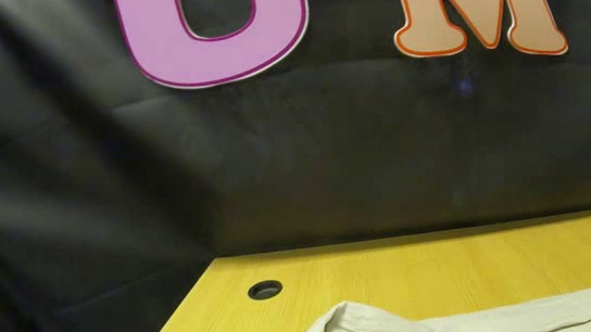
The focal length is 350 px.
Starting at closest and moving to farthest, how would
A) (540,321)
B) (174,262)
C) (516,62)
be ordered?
(540,321), (516,62), (174,262)

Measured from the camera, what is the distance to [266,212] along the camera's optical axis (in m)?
0.549

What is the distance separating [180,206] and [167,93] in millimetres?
209

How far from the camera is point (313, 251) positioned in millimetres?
582

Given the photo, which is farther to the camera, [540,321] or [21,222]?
[21,222]

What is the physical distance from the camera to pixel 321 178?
1.707 ft

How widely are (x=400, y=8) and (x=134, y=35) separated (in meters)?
0.373

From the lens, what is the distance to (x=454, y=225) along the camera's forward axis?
53.0 centimetres

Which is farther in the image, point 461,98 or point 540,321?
point 461,98

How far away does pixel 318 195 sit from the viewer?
0.532 metres

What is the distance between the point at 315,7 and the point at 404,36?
0.124m

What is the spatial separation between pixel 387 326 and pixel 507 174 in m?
0.353

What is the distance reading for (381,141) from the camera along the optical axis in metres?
0.489

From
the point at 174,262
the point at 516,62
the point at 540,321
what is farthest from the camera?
the point at 174,262

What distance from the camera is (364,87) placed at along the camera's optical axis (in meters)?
0.462

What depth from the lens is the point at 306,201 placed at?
21.14 inches

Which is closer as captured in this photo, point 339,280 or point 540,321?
point 540,321

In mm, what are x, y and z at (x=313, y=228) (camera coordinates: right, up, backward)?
(30, -115, -559)

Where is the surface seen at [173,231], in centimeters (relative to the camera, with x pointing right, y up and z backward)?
(-20.9, -12.2, -55.8)

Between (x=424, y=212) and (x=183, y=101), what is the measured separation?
41.6 centimetres

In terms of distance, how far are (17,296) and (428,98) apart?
0.832m

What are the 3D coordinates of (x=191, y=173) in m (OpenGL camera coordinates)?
(-0.160, -0.008, -0.524)

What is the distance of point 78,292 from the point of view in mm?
528
